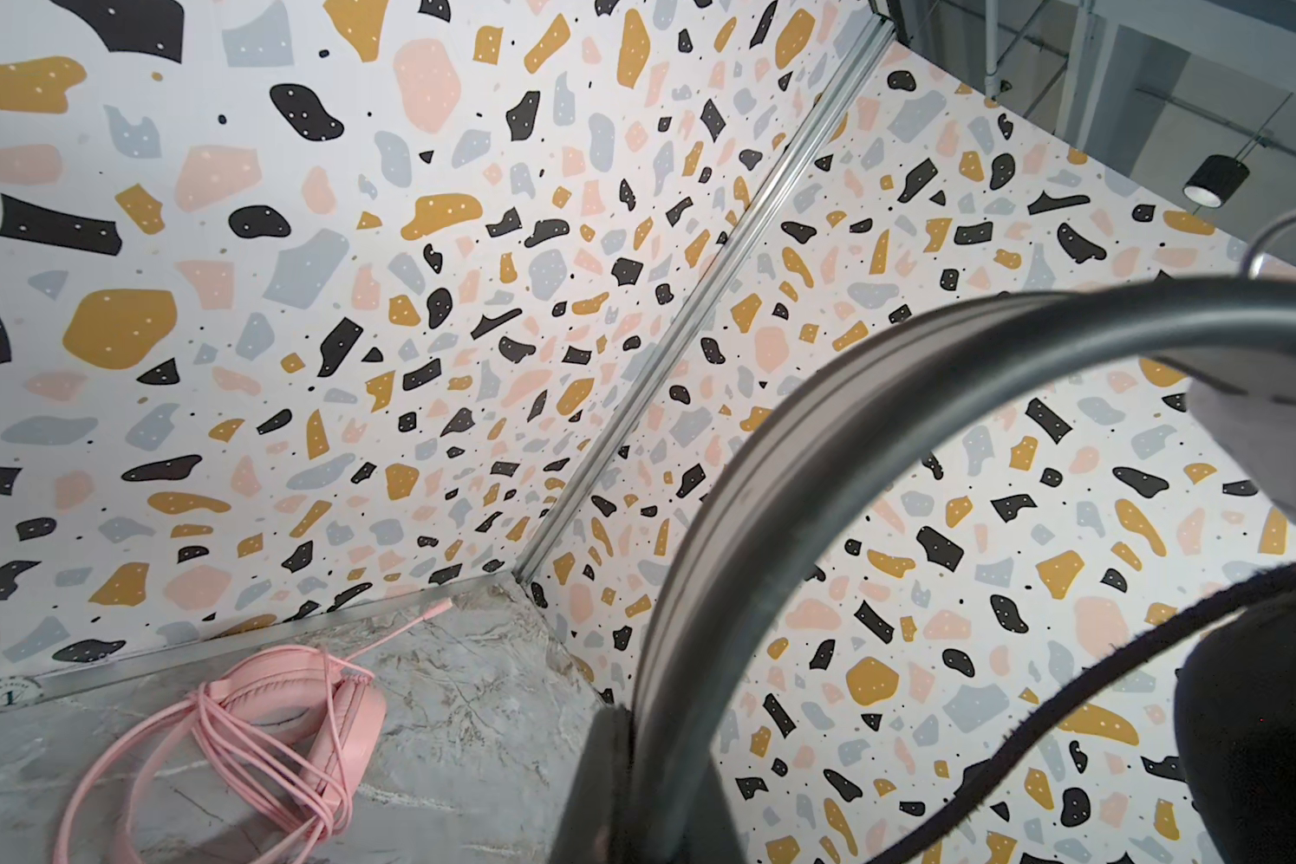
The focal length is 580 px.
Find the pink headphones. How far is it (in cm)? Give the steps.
Position in the image: (293, 695)
Opposite edges: (212, 681), (313, 847)
Apparent span = sqrt((313 - 212)^2 + (847 - 681)^2) = 194 px
True span ≈ 15.9 cm
Distance from the camera = focal length * true span / apparent span = 580 * 15.9 / 194 = 47.5 cm
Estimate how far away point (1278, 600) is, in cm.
12.3
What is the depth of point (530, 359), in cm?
71.6
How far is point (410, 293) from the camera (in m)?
0.543
